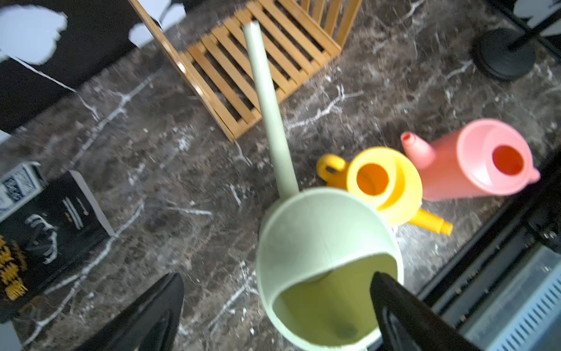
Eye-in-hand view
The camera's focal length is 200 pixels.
> Quick one: gripper-relative move to the orange-brown bamboo shelf rack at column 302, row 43, all three components? I need it in cm. Round it. Format: JSON Use signs: + is right and down and forward.
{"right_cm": 6, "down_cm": -12, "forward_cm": 41}
